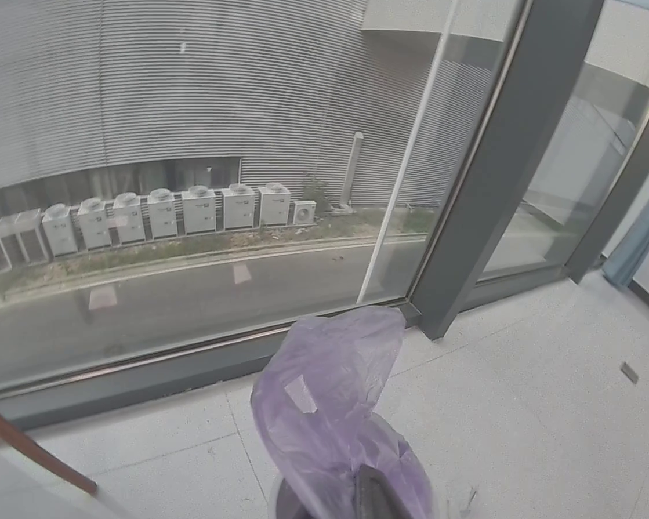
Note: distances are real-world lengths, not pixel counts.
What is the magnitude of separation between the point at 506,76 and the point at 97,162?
0.826 metres

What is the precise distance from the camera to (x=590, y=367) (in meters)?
0.929

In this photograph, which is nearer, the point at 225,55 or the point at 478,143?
the point at 225,55

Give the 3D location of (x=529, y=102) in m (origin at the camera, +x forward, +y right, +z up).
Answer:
(0.564, 0.442, 0.370)

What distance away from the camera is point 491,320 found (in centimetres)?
106.5

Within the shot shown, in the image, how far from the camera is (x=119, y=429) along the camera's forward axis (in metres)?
0.509

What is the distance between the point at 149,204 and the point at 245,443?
1.631ft

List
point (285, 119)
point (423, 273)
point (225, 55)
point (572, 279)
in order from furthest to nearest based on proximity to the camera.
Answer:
point (572, 279) → point (423, 273) → point (285, 119) → point (225, 55)

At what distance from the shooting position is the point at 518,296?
1.278 meters

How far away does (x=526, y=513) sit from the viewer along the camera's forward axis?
450mm

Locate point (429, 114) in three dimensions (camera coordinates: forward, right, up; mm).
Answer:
(612, 219, 319)

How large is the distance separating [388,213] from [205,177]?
16.56 inches

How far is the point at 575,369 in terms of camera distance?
0.902 metres

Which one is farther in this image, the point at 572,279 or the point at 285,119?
the point at 572,279

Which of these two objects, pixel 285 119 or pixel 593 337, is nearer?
pixel 285 119

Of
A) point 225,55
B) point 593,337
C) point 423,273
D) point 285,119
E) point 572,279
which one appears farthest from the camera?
point 572,279

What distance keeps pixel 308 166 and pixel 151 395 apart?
0.584m

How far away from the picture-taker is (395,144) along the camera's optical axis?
2.034 feet

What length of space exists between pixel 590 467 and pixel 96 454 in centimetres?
129.2

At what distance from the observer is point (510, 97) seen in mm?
602

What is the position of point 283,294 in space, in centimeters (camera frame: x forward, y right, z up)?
(70.9, -9.8, -8.2)

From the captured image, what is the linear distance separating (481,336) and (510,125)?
70.1cm

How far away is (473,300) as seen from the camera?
1076 mm
